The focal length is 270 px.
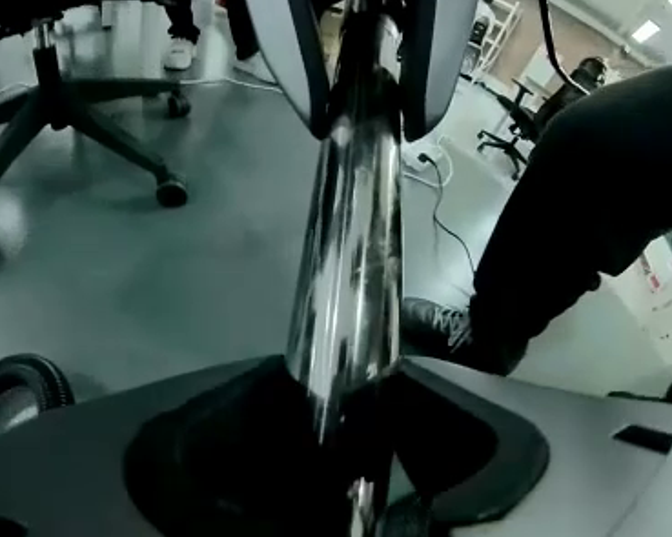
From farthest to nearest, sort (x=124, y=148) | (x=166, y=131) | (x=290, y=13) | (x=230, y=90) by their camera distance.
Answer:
(x=230, y=90) → (x=166, y=131) → (x=124, y=148) → (x=290, y=13)

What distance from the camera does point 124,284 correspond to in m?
0.39

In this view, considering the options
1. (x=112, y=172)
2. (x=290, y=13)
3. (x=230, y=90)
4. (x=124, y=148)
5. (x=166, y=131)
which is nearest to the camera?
(x=290, y=13)

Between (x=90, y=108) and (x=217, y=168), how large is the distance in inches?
12.12

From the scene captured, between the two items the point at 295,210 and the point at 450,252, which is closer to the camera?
the point at 295,210

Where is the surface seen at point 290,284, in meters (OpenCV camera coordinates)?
(-0.083, 0.031, 0.501)

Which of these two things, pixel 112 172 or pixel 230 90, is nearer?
pixel 112 172

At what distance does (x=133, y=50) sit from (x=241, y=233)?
1.18 meters

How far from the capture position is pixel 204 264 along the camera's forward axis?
1.507 ft

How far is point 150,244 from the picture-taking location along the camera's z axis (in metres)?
0.44

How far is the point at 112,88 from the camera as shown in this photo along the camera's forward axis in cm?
46.0

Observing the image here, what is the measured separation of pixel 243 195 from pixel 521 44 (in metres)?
6.78

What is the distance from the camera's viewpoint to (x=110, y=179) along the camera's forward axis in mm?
470

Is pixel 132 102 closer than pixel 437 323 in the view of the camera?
No

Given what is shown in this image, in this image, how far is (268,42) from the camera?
0.314 ft

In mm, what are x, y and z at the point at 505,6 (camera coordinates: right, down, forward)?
(3529, -5129, 3514)

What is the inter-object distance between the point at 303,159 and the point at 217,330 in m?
0.51

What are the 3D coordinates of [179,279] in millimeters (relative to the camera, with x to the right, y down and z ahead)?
(-262, 24, 429)

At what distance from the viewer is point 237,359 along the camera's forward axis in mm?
404

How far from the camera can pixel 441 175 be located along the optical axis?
93.3cm

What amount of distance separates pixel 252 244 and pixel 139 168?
0.33 metres

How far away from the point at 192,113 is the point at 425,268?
2.590ft

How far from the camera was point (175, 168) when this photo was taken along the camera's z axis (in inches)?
21.54
